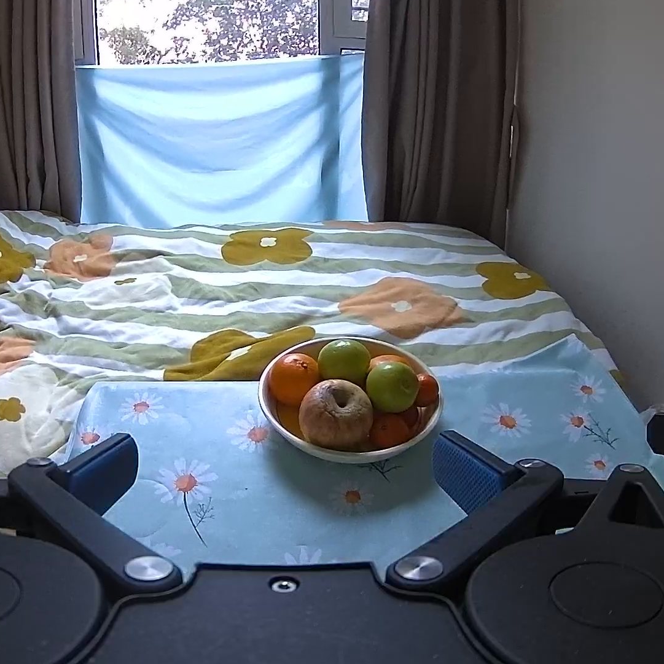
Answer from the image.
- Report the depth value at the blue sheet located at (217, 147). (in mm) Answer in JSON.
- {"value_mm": 1625}
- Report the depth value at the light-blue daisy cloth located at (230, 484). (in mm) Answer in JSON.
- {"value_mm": 424}
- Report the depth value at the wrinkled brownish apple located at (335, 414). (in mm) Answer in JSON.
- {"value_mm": 415}
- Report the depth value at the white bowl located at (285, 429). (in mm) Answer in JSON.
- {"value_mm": 438}
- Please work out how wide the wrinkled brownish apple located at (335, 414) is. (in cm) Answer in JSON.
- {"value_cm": 7.1}
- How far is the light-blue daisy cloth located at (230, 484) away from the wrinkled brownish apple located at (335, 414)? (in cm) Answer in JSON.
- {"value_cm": 12.3}
